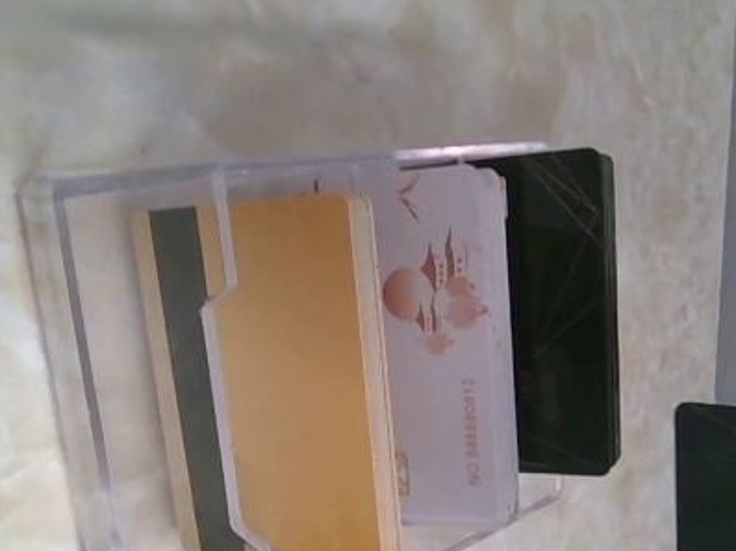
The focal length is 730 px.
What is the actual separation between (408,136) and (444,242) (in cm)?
10.1

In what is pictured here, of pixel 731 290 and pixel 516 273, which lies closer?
pixel 516 273

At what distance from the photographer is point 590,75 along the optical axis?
36.9 cm

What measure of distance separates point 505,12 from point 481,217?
17.2 centimetres

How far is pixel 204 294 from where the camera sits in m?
0.163

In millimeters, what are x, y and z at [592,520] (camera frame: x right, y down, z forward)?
(121, 131, 386)

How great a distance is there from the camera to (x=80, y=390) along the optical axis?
0.166 metres

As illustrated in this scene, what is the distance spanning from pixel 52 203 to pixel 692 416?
0.485 ft

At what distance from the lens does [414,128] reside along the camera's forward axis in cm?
26.2

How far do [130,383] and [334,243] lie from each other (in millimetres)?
67

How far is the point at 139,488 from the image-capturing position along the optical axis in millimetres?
177

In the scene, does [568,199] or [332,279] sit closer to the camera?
[332,279]

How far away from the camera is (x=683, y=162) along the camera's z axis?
1.565 feet

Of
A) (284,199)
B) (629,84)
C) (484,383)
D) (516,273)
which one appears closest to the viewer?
(284,199)

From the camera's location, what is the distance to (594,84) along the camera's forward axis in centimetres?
37.3

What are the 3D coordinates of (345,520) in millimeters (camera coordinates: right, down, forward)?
(-5, 55, 160)

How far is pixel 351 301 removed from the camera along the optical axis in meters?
0.149

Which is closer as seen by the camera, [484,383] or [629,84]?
[484,383]

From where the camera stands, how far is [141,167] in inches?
7.04

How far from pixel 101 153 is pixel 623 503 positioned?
1.188 ft

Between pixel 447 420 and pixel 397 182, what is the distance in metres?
0.057

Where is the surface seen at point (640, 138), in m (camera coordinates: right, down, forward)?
(0.153, -0.077, 0.421)

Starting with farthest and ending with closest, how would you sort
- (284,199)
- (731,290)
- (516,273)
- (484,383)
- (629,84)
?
(731,290)
(629,84)
(516,273)
(484,383)
(284,199)
